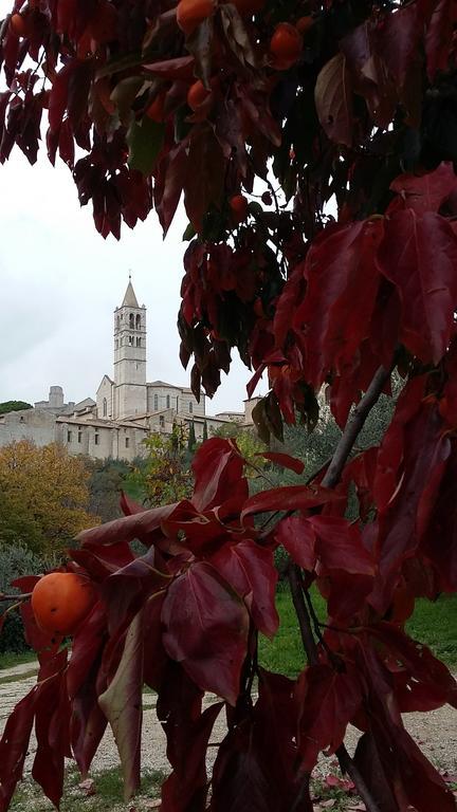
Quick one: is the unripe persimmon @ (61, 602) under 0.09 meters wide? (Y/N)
Y
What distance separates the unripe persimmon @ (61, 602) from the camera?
1.25 meters
